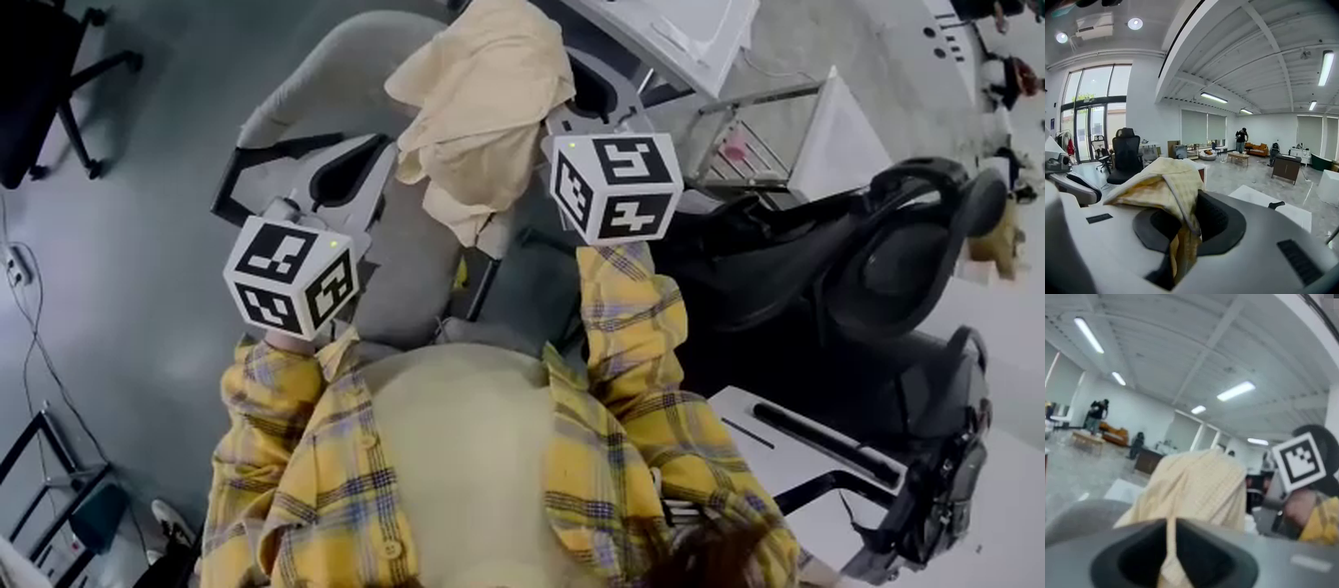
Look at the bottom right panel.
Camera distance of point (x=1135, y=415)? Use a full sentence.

In this image, the depth of point (x=1135, y=415) is roughly 456.9 cm.

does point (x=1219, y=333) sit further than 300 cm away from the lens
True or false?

False

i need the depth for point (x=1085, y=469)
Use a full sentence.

The estimated depth of point (x=1085, y=469) from the camera is 209.4 cm.

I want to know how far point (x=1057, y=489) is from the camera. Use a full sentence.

In camera coordinates, point (x=1057, y=489) has a depth of 120.7 cm.

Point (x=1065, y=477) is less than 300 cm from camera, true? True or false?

True

